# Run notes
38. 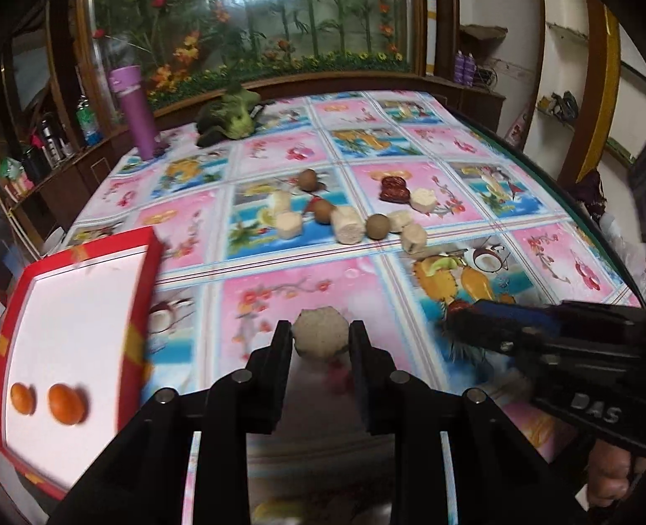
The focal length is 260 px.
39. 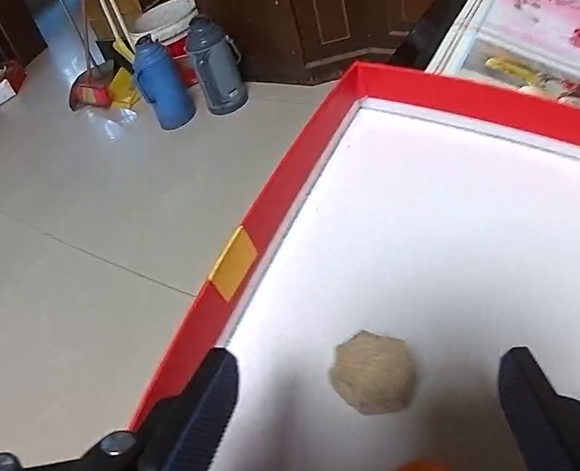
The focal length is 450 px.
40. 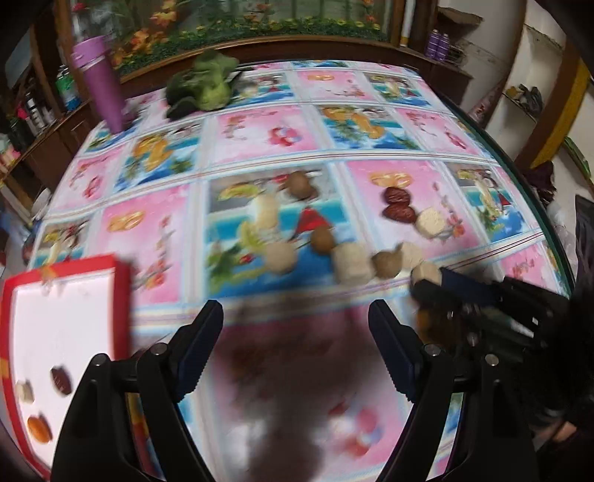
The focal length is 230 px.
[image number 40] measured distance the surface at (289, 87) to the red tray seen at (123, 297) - 39cm
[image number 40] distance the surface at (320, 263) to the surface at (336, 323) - 5cm
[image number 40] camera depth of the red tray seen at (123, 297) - 14cm
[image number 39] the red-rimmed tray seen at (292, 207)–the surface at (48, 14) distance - 390cm
